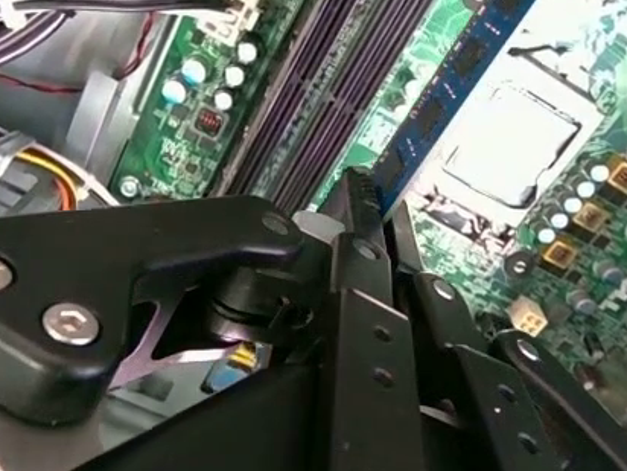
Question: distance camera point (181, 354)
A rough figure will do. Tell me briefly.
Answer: That's 104 millimetres.

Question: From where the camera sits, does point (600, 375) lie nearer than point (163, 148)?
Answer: no

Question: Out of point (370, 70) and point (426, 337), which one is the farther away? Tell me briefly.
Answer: Point (370, 70) is the farther one.

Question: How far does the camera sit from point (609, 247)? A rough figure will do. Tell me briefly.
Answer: About 237 millimetres.

